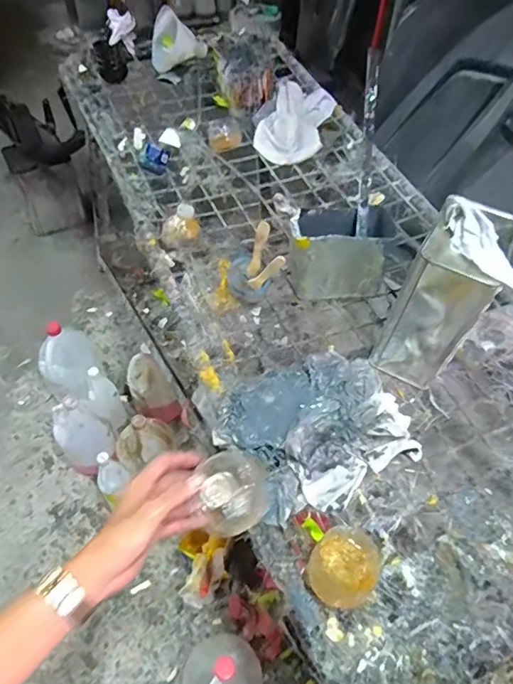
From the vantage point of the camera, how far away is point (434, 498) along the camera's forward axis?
0.70 metres

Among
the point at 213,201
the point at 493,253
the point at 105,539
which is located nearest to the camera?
the point at 105,539

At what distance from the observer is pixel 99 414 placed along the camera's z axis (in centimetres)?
134.5

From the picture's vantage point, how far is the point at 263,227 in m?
0.86

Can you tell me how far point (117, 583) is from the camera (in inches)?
18.15

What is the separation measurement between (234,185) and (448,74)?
0.99 m

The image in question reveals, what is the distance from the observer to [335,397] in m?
0.77

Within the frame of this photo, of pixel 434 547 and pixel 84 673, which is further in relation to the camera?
pixel 84 673

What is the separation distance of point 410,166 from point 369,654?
1621 millimetres

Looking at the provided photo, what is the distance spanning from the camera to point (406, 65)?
169.4 cm

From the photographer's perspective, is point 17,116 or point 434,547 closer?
point 434,547

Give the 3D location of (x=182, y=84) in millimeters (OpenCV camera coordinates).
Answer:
(-188, -660, 1284)

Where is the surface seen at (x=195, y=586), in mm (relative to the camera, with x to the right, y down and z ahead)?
(-136, 541, 1106)

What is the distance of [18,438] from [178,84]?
1.10 meters

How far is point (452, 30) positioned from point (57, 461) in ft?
5.86

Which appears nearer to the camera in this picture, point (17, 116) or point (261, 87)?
point (261, 87)

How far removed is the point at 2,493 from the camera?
4.553 ft

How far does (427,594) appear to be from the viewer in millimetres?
618

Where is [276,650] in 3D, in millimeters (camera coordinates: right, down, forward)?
(46, 705, 1146)

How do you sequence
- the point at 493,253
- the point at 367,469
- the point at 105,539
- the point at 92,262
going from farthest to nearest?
the point at 92,262 > the point at 367,469 > the point at 493,253 > the point at 105,539

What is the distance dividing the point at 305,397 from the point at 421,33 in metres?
1.47

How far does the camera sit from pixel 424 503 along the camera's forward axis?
691mm

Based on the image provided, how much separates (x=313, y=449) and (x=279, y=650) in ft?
2.33
